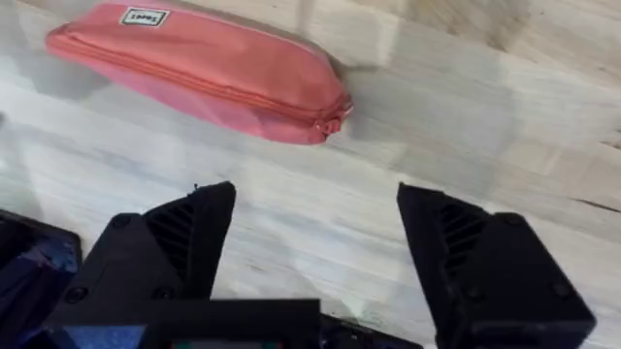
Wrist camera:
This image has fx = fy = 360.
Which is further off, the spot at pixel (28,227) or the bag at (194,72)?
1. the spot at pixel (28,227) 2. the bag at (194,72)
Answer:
1
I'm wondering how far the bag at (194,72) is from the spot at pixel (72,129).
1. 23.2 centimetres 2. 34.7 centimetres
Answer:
1
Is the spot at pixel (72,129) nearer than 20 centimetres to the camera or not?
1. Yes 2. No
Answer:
2
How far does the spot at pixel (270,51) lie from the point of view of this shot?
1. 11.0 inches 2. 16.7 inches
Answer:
1
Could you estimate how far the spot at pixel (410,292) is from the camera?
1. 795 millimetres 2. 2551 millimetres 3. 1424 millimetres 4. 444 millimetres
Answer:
4
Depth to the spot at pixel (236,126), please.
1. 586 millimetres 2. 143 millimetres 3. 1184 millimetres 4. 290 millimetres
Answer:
4
